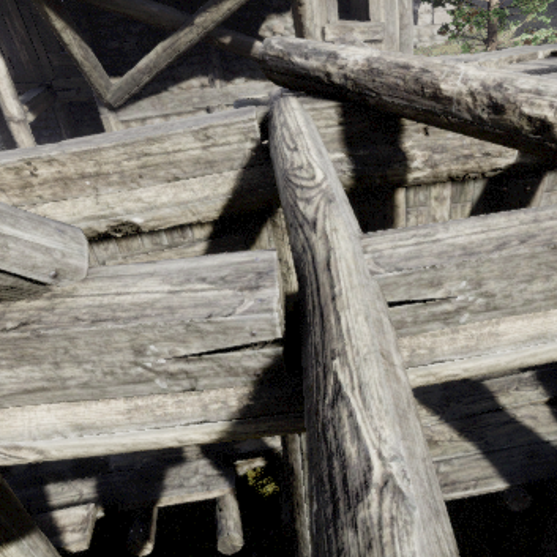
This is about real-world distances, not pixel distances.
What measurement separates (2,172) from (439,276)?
12.6ft

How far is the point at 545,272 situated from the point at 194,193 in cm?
311

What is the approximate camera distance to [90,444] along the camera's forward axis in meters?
2.48

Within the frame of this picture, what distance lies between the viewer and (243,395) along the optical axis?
2.40 metres

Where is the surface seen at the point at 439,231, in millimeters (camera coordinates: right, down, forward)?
(828, -237, 2523)

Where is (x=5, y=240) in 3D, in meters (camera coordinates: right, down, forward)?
(-1.15, -0.15, 2.32)

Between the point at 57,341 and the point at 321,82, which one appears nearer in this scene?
the point at 57,341

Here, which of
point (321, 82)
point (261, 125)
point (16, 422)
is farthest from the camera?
point (261, 125)

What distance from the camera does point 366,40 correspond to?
39.2 feet

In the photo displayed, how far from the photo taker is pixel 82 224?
4760 mm

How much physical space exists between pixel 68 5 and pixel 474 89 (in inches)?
427

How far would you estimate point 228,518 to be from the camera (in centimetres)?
473

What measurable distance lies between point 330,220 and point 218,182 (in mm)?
2146

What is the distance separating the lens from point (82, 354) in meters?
2.30

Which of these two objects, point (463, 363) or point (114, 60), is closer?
point (463, 363)

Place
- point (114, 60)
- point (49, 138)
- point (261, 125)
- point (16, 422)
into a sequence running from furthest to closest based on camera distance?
point (49, 138) > point (114, 60) > point (261, 125) > point (16, 422)

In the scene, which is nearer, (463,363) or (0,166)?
(463,363)

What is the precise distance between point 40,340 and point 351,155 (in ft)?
10.2

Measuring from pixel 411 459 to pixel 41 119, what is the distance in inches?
743

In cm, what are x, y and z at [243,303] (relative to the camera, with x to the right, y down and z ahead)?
(-14, 12, 225)

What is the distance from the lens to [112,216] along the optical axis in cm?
472

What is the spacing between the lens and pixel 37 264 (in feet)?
7.85

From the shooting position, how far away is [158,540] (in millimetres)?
7078
